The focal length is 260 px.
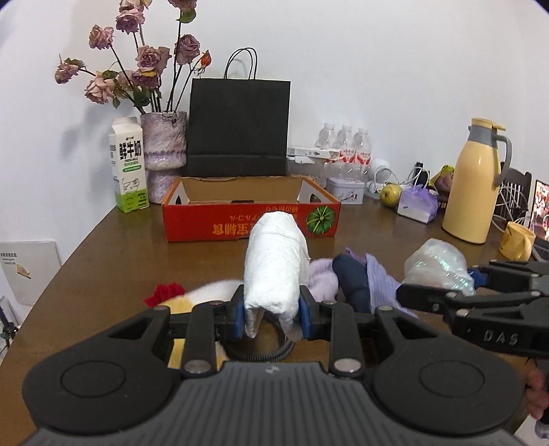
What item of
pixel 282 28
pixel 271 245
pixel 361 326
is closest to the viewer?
pixel 361 326

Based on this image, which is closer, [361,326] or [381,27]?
[361,326]

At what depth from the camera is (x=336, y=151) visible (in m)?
0.628

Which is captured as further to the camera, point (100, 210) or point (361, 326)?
point (100, 210)

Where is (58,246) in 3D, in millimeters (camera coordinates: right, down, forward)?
(-789, 64, 695)

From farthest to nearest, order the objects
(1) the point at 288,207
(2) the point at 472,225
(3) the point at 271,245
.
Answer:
(2) the point at 472,225 → (1) the point at 288,207 → (3) the point at 271,245

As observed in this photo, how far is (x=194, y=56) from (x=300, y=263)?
533mm

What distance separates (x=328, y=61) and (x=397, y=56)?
283 millimetres

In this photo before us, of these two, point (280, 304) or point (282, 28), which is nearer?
point (280, 304)

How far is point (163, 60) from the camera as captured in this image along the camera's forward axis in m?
0.423

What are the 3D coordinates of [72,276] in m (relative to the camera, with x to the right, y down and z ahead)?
(-0.315, 0.075, 0.305)

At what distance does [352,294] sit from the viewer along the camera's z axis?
249 mm

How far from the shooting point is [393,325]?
79 mm

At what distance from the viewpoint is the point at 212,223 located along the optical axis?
0.432 m

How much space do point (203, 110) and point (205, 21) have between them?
31.1 centimetres

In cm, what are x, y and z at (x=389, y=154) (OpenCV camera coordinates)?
(41.7, -26.6, 82.1)

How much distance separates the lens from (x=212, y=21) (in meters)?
0.543

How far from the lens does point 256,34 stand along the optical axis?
587 millimetres

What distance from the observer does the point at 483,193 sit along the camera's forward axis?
0.456 metres

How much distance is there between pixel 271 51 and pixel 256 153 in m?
0.330

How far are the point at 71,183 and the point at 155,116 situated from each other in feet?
1.347

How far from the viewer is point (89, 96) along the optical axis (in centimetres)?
38.2

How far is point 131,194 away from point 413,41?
107.2 centimetres
